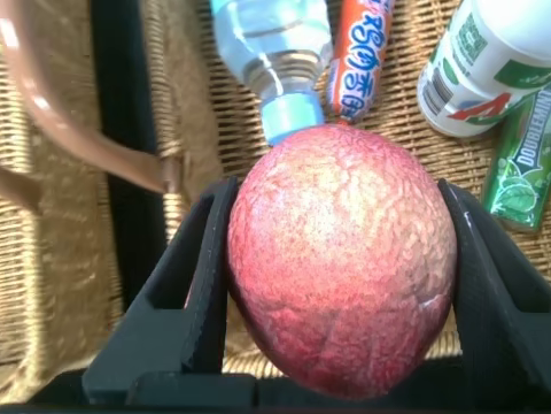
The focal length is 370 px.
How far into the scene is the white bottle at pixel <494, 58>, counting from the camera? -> 0.129 m.
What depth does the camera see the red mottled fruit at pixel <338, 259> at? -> Its depth is about 0.087 m.
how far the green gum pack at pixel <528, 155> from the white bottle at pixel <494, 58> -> Somewhere around 0.078 m.
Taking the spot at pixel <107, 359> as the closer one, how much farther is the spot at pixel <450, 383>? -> Roughly 0.126 m.
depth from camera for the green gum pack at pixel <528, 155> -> The camera is 0.181 m from the green gum pack at pixel <528, 155>.
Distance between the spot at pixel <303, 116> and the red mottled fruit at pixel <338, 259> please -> It comes to 0.116 m.
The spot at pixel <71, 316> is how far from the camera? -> I'd estimate 0.203 m.
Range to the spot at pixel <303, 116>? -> Its depth is about 0.188 m.
